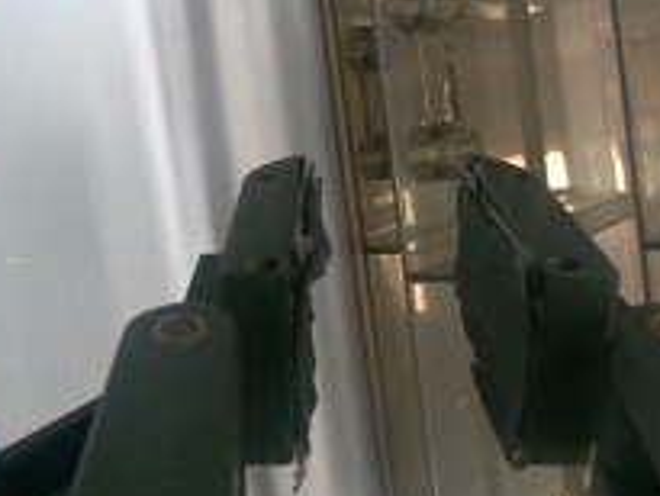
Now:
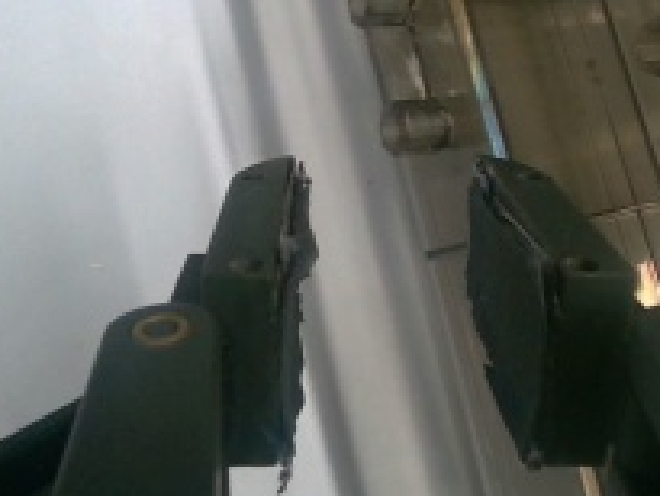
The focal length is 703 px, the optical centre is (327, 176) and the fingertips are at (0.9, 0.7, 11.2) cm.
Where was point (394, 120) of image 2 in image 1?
[431, 143]
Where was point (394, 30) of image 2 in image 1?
[434, 41]
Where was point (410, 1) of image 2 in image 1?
[459, 11]
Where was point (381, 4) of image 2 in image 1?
[432, 10]
